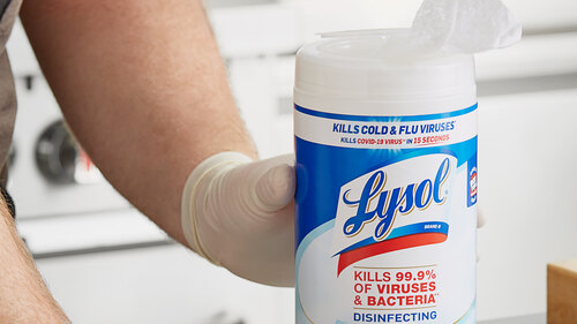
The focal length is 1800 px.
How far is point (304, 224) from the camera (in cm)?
97.0
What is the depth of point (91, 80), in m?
1.24
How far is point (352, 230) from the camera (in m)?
0.94
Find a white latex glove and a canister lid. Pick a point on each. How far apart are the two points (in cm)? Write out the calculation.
White latex glove: pixel (242, 216), depth ≈ 109.3 cm
Canister lid: pixel (379, 68), depth ≈ 90.7 cm
Difference in the image plane ≈ 10.4 cm
Depth difference = 109.3 − 90.7 = 18.6 cm
Straight-line distance = √(difference in the image plane² + depth difference²) = √(10.4² + 18.6²) = 21.3 cm
